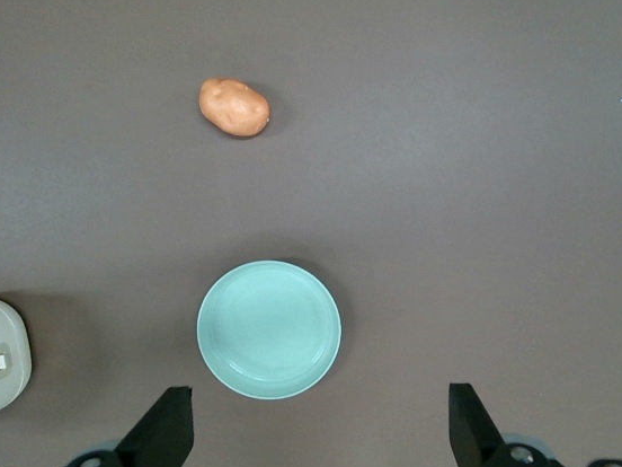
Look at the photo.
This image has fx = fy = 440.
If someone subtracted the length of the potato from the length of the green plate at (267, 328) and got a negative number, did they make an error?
yes
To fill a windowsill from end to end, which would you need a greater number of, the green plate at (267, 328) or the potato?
the potato
